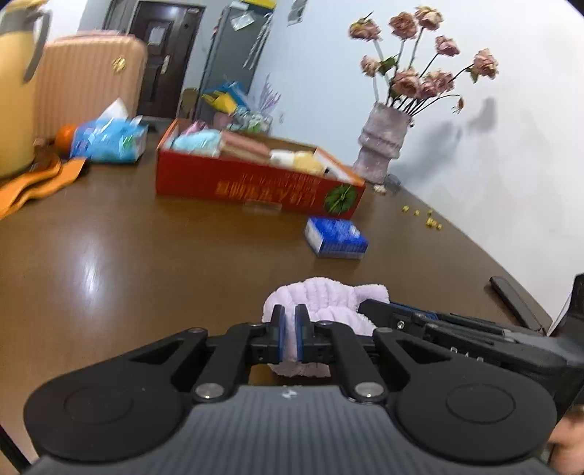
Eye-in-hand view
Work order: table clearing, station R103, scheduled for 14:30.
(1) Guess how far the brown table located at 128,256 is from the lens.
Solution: 23.6 centimetres
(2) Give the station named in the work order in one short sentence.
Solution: The station is R103.
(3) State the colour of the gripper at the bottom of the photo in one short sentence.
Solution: The gripper is black.
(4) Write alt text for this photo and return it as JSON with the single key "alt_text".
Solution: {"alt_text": "A black gripper at a crumpled lilac cloth on a brown table, with a red box of items and a vase of dried-looking flowers behind."}
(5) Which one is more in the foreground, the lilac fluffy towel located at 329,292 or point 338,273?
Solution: the lilac fluffy towel located at 329,292
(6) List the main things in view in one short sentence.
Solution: In view are a gripper, a crumpled cloth, a table, a filled box, a small blue block and a vase of flowers.
